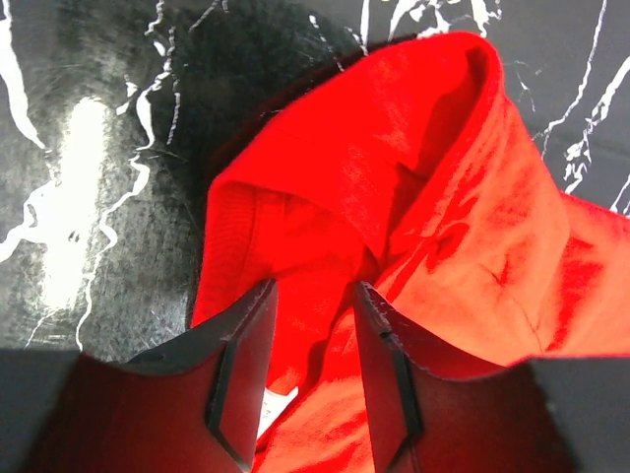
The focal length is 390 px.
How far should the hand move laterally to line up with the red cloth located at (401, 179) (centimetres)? 3.3cm to the right.
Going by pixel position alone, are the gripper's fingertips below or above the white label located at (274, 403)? Above.
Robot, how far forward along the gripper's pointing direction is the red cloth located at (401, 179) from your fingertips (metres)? 0.028m.
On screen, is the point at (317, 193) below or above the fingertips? Above.
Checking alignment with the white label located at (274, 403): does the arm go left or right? Left.
